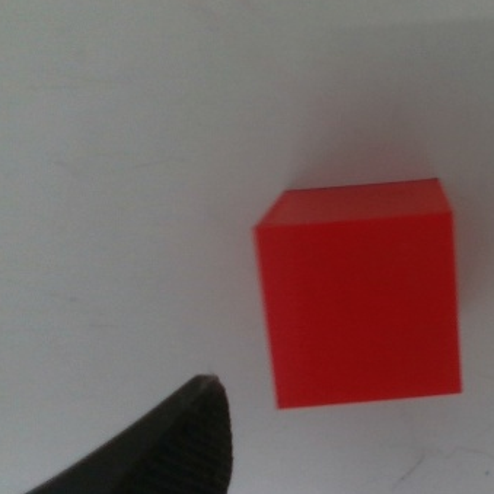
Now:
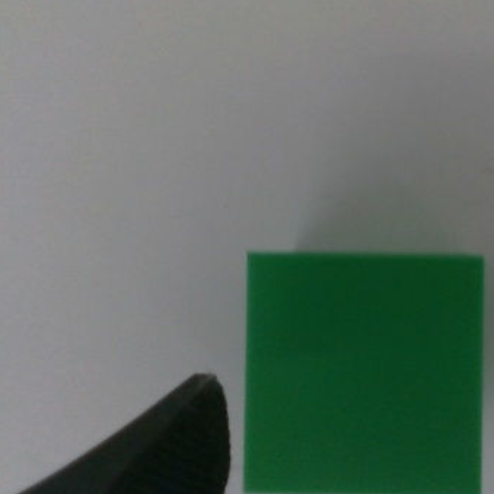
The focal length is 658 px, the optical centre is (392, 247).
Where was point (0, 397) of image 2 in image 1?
out of view
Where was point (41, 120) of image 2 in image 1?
out of view
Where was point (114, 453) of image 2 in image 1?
on the gripper
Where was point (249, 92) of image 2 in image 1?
out of view
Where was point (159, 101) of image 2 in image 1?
out of view
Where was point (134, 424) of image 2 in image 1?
on the gripper
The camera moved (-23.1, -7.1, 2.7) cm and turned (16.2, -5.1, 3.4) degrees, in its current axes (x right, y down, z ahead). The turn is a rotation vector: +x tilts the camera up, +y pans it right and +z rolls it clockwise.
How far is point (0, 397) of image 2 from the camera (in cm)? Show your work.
Match in image 1: out of view, so can't triangulate
Depth by eye ~ 18.8 cm
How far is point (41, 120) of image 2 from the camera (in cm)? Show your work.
Match in image 1: out of view, so can't triangulate
Depth by eye ~ 18.6 cm
